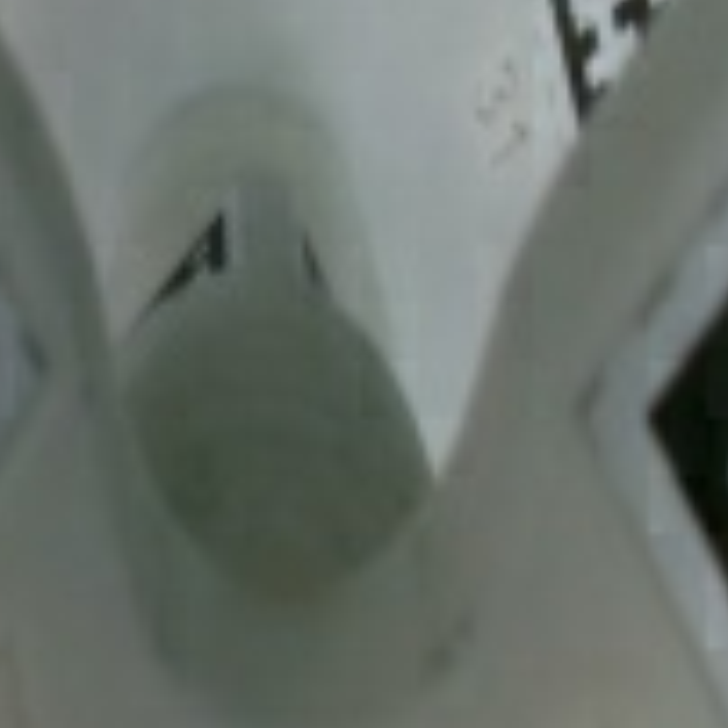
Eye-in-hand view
1. Estimate the camera's range to the surface at <457, 25>. In mm, please. Leave out the unit.
169
2. Can you tell if the surface at <436, 284> is closer to the camera than the surface at <198, 263>? Return a boolean.
false
3. Say how far the surface at <436, 284> is from the surface at <140, 75>. In mm, please. Leave out the unit.
48
4. Estimate the true distance between the surface at <349, 147> and the surface at <198, 263>. In mm, please. Leave out the unit.
64
5. How far is it from the surface at <371, 10> over to the surface at <414, 162>? In mm, please. Leave out the unit.
14
6. camera to the surface at <349, 147> distance pls
In mm, please. Leave out the unit.
170
